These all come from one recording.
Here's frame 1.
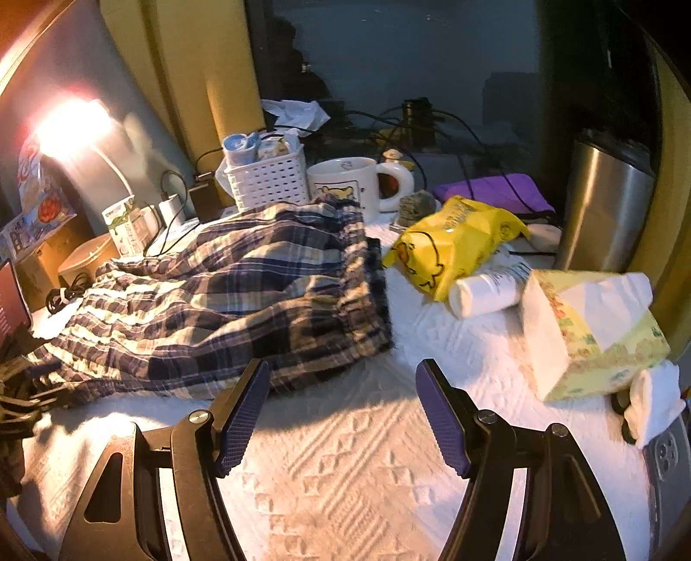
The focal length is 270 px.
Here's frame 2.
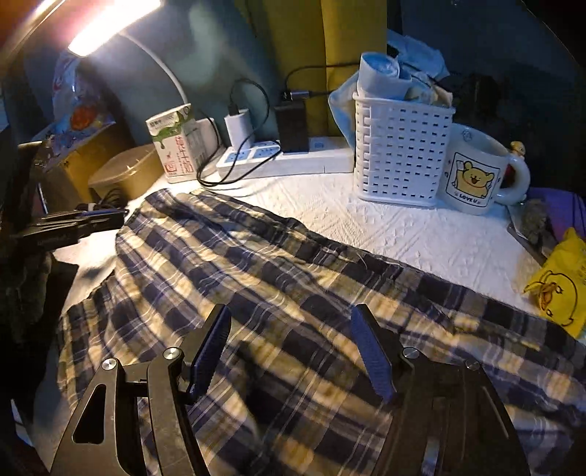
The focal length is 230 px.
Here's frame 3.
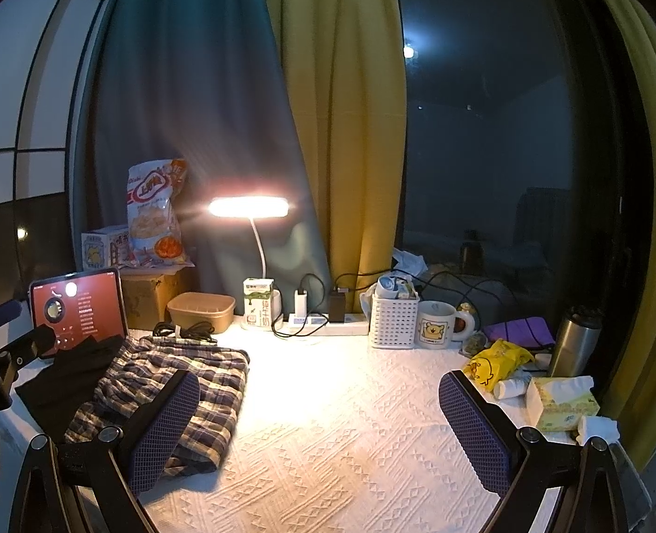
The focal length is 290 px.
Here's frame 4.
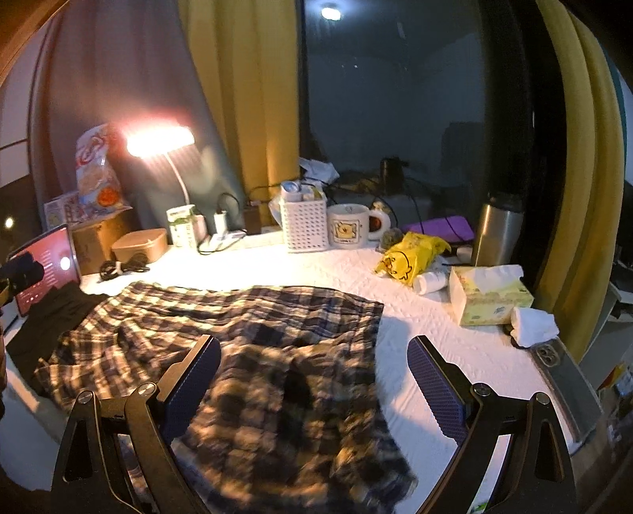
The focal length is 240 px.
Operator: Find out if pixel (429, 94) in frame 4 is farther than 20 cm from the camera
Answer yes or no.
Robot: yes
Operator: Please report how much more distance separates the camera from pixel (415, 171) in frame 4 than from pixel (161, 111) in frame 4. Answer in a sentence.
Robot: Measured from the camera, pixel (415, 171) in frame 4 sits behind pixel (161, 111) in frame 4 by 17.2 cm.
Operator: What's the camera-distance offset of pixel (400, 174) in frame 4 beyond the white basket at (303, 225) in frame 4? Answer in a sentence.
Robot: The camera's distance to pixel (400, 174) in frame 4 is greater than its distance to the white basket at (303, 225) in frame 4 by 9.1 cm.
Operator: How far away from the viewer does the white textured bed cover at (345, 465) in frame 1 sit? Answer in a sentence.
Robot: The camera sees the white textured bed cover at (345, 465) in frame 1 at a depth of 13.2 cm.
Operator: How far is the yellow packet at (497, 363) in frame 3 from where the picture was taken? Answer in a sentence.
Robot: The photo places the yellow packet at (497, 363) in frame 3 at a depth of 42.0 cm.
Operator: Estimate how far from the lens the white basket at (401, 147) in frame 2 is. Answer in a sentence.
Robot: The estimated depth of the white basket at (401, 147) in frame 2 from the camera is 18.0 cm.
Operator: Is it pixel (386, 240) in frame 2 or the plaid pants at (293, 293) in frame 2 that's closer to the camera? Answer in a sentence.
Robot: In the comparison between pixel (386, 240) in frame 2 and the plaid pants at (293, 293) in frame 2, the closer to the camera is the plaid pants at (293, 293) in frame 2.
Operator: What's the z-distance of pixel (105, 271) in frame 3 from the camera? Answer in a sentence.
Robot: The camera is separated from pixel (105, 271) in frame 3 by 50.1 cm.
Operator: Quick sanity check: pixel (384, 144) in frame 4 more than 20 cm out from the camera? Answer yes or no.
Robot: yes
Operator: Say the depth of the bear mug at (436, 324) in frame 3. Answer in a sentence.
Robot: The camera sees the bear mug at (436, 324) in frame 3 at a depth of 57.6 cm.
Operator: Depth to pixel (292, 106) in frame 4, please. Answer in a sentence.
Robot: From the lens, pixel (292, 106) in frame 4 is about 39.1 cm away.
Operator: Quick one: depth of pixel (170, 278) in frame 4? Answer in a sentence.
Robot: Measured from the camera, pixel (170, 278) in frame 4 is 45.3 cm away.
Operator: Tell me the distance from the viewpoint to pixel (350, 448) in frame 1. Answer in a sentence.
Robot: The distance between the lens and pixel (350, 448) in frame 1 is 14.1 cm.
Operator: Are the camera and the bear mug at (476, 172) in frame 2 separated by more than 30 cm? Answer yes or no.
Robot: no
